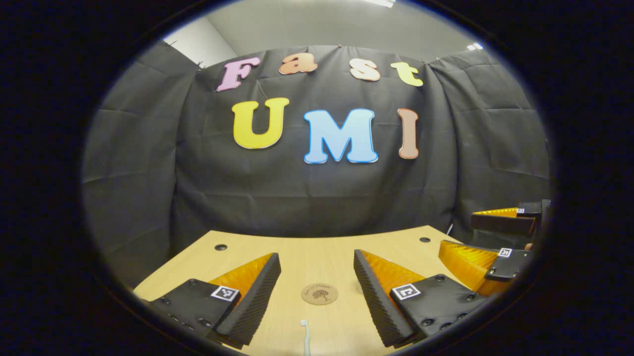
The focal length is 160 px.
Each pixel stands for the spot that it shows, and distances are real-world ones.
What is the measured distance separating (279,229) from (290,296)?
0.60 m

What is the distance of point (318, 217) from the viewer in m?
0.87

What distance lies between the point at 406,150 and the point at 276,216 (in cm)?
87.4

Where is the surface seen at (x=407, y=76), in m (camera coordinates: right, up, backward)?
(0.658, 0.884, -0.752)

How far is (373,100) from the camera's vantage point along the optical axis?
0.80m

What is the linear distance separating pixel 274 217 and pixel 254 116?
68.8cm

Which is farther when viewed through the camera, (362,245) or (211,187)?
(211,187)

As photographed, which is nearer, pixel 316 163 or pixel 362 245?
pixel 362 245

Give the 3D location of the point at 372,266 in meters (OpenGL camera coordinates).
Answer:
(0.046, -0.079, -0.110)

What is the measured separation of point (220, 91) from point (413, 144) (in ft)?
4.29

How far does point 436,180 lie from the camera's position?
0.79 meters

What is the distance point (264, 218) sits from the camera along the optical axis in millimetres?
869

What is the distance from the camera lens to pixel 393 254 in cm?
49.5

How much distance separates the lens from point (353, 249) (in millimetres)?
569

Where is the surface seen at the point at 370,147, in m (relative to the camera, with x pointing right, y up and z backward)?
(0.298, 0.226, -0.834)

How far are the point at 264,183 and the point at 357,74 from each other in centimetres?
96.3

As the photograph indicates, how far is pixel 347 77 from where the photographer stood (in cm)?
78.0

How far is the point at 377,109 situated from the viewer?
80.4 cm

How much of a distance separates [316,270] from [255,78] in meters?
1.22

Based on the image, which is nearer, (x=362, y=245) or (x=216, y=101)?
(x=362, y=245)

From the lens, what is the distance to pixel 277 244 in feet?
2.00
